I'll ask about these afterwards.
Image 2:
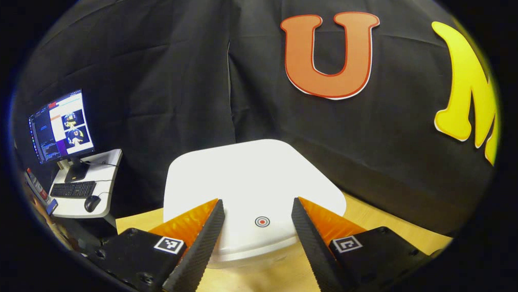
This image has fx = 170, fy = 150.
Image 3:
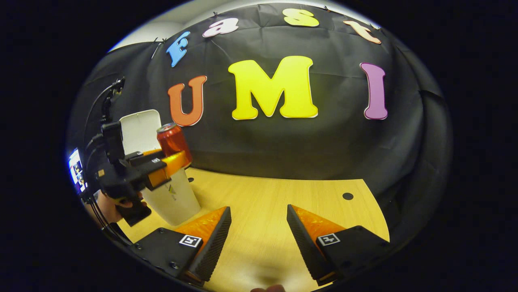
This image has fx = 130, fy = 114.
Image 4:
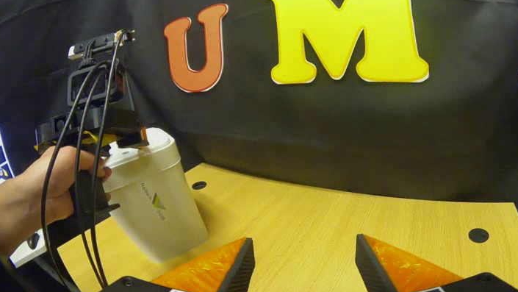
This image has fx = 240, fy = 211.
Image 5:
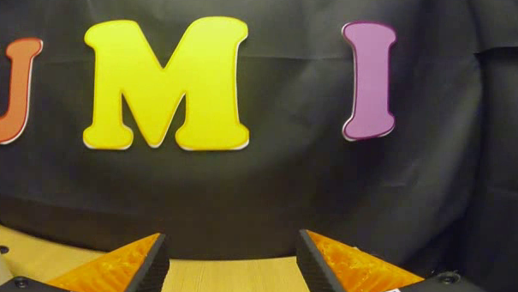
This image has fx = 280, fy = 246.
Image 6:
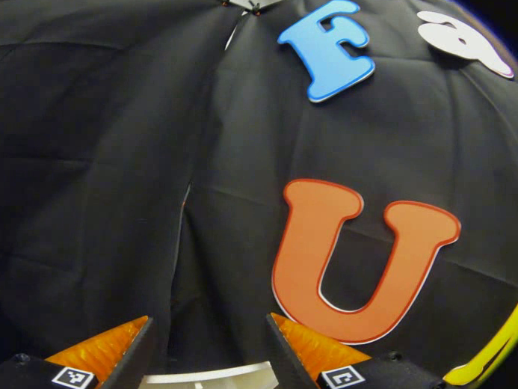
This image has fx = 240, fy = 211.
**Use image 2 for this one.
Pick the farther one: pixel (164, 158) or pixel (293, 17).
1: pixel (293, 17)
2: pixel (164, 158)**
2

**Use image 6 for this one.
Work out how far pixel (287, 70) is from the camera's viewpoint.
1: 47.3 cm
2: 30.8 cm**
1

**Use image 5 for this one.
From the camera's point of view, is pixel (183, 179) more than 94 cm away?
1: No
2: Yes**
1

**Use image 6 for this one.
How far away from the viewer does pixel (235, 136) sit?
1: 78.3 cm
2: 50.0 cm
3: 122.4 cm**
2

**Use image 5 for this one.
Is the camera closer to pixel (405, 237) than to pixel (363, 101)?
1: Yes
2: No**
2

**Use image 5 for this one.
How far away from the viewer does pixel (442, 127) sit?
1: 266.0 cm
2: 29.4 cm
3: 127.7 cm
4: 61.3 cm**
4

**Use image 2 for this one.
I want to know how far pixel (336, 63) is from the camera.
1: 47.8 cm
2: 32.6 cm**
2

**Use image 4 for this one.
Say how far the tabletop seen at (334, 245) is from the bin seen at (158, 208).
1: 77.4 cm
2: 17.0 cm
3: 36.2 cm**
3

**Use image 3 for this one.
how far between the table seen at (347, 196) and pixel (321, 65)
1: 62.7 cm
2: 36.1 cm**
1

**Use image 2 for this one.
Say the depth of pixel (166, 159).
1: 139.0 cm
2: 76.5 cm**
2

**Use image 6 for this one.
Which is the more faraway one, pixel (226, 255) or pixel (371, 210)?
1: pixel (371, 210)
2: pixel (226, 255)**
2

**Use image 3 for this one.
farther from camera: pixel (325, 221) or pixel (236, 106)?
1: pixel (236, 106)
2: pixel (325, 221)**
1

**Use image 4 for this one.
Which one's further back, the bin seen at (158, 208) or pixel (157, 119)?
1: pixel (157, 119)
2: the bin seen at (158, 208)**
1

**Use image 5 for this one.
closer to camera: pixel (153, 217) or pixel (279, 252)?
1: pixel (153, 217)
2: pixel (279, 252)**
1

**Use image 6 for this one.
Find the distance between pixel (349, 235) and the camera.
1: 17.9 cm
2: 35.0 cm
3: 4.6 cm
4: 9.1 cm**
2

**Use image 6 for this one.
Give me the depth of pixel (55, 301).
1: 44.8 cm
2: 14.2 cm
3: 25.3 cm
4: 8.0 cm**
1

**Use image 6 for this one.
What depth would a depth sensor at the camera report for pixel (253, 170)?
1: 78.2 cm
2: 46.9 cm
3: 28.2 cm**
2

